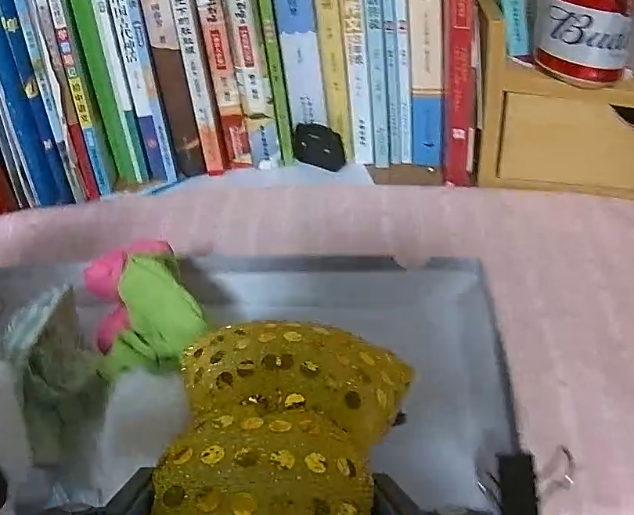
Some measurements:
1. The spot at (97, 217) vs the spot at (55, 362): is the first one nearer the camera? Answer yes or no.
No.
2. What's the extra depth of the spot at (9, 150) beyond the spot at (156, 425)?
21.2 centimetres.
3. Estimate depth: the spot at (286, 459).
12.6 centimetres.
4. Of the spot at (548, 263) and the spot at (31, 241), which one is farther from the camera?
The spot at (31, 241).
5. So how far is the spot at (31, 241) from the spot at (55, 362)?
19.0 centimetres.
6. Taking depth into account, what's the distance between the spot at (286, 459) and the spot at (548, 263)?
26.6 centimetres.
